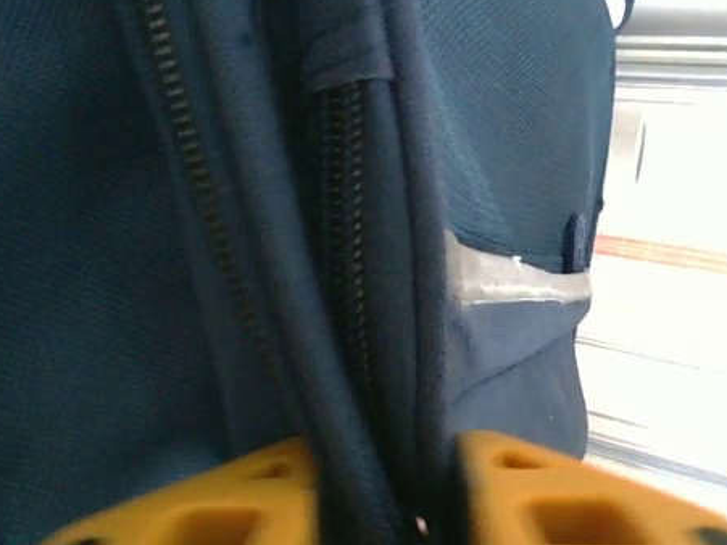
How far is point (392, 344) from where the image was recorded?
0.258ft

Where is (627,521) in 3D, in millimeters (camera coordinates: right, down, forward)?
(29, 27, 69)

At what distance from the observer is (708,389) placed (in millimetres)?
632

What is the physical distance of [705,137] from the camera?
2.278ft

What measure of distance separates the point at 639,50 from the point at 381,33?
80.4 cm

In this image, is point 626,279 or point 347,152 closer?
point 347,152

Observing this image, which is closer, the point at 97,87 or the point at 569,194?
the point at 97,87

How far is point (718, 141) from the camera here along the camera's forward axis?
2.255 ft

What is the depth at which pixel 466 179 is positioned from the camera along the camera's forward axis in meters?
0.124

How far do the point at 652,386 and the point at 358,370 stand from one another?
658mm

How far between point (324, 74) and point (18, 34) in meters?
0.039

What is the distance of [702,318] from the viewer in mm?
650

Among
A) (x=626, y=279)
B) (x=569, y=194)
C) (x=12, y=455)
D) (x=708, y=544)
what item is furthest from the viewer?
(x=626, y=279)

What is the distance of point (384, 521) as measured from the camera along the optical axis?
0.258ft

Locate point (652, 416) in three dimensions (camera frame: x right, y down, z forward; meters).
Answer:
(0.298, 0.148, 0.649)

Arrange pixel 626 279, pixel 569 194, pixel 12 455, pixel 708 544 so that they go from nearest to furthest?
1. pixel 708 544
2. pixel 12 455
3. pixel 569 194
4. pixel 626 279

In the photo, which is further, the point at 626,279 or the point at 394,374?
the point at 626,279

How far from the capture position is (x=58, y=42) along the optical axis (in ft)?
0.261

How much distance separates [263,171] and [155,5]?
21mm

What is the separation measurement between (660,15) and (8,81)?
830 millimetres

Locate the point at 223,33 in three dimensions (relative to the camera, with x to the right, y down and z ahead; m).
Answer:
(-0.015, -0.025, 0.066)

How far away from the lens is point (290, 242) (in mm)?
72
